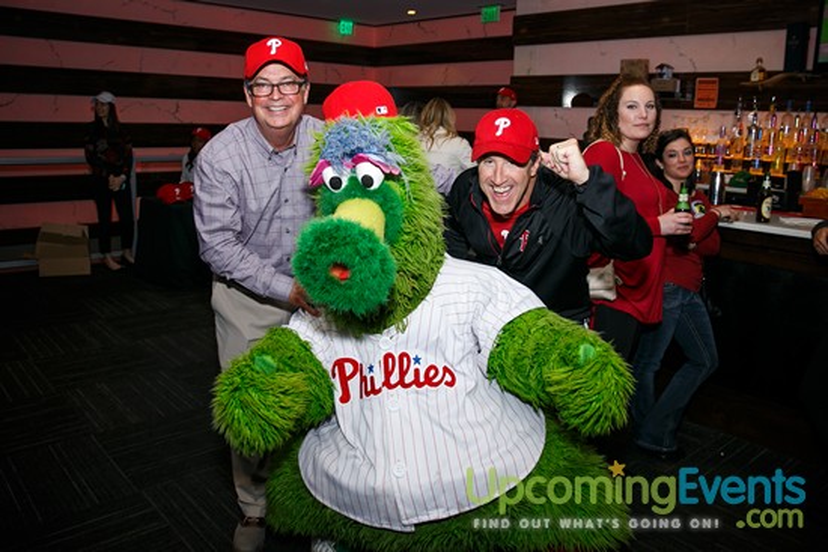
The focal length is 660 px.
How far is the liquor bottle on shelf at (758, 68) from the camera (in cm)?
414.1
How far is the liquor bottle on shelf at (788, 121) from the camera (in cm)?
407.0
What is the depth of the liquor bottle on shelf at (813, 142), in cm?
397.5
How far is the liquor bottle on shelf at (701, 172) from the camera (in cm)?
453.9
